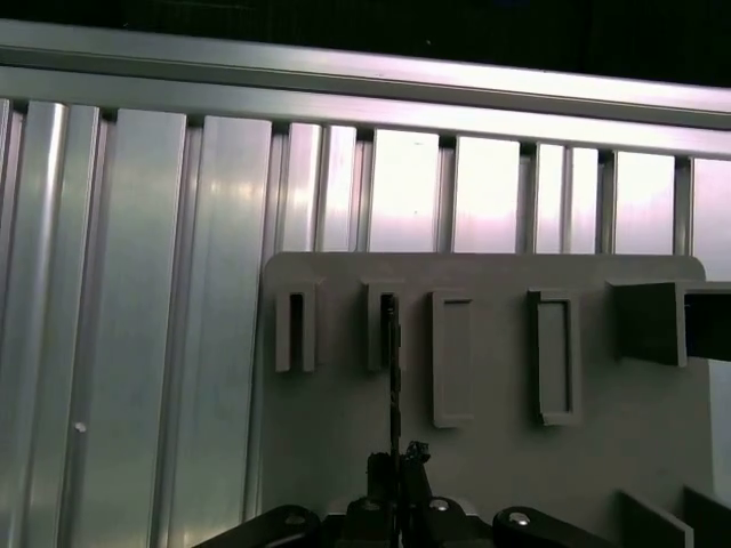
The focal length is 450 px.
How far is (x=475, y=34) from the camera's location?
1020 millimetres

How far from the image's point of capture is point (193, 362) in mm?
202

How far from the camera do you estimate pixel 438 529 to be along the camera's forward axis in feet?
0.34

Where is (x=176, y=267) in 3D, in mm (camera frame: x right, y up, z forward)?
(-84, 6, 203)

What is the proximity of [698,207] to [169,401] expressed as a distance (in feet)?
0.88

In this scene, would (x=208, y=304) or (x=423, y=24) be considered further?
(x=423, y=24)

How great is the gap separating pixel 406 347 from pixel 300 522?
0.11 meters

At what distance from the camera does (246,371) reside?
0.665 ft

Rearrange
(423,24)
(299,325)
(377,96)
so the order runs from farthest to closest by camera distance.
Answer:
1. (423,24)
2. (377,96)
3. (299,325)

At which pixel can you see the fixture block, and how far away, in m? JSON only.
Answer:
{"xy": [492, 456], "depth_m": 0.203}

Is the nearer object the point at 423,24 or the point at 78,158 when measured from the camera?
the point at 78,158

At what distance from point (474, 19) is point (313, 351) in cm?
107.5

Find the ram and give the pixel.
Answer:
(392,365)

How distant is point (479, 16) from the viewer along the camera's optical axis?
102.3 cm

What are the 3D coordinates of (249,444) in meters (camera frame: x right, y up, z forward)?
(-0.051, -0.074, 0.202)

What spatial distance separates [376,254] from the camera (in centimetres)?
20.4

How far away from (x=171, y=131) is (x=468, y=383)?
17.5cm

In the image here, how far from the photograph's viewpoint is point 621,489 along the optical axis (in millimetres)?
206

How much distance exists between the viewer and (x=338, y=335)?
0.20m
